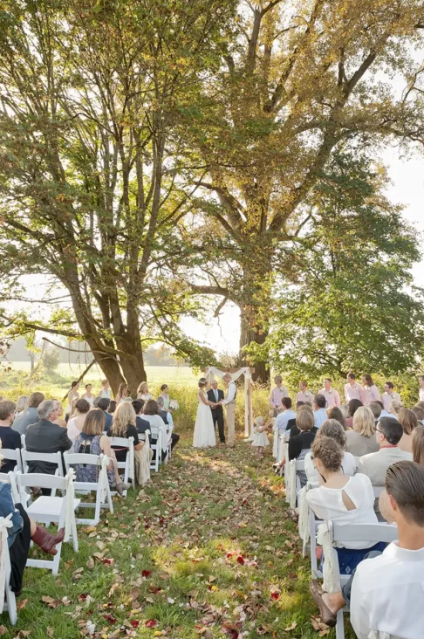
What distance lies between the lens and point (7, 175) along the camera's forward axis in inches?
465

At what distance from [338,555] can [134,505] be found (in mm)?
4703

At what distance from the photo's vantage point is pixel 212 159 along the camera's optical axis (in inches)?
610

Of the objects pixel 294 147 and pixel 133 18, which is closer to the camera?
pixel 133 18

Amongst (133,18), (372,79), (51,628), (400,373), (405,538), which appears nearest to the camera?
(405,538)

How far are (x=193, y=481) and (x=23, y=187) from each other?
26.2ft

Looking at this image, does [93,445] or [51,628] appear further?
[93,445]

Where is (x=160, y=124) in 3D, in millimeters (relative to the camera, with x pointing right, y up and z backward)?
(-1434, 5486, -13696)

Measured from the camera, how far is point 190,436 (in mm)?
15998

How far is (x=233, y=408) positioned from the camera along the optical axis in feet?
50.4

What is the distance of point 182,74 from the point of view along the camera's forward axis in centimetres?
1292

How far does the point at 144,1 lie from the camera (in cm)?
1202

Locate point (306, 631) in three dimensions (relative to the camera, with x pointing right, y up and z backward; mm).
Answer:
(787, -2588, -4357)

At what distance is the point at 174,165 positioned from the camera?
53.1ft

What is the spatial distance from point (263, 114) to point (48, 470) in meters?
12.9

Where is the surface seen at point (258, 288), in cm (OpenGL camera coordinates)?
(157, 105, -1676)

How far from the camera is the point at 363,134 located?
62.6 feet

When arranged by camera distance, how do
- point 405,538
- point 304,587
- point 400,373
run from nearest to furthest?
point 405,538 < point 304,587 < point 400,373

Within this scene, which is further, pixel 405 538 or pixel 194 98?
pixel 194 98

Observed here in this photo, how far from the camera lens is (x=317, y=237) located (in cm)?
1889

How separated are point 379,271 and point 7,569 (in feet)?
47.8

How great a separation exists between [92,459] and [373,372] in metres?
12.0

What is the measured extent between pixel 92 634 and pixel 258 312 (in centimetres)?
1473
